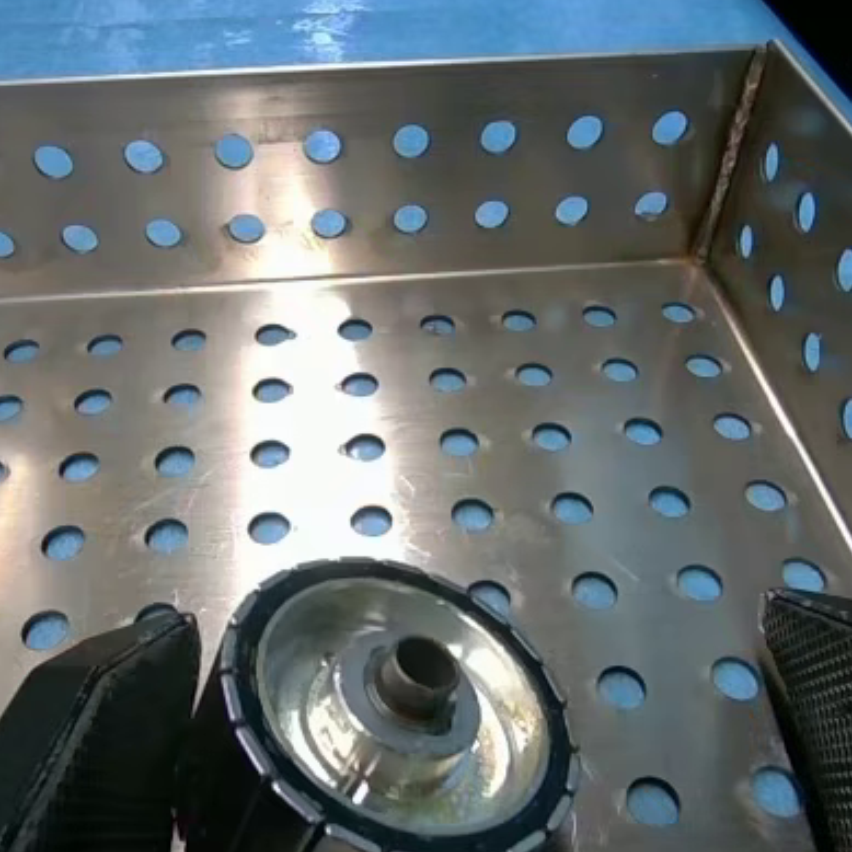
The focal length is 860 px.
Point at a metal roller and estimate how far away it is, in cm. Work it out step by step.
Position in the image: (377, 758)
Opposite edges: (180, 772), (574, 787)
Apparent size = √((574 − 180)² + (787 − 772)²) = 394 px
Actual size ≈ 3.9 cm
Distance = focal length × actual size / apparent size = 860 × 3.9 / 394 = 8.5 cm
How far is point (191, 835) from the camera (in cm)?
8.6
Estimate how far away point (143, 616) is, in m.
0.125
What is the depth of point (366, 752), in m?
0.084
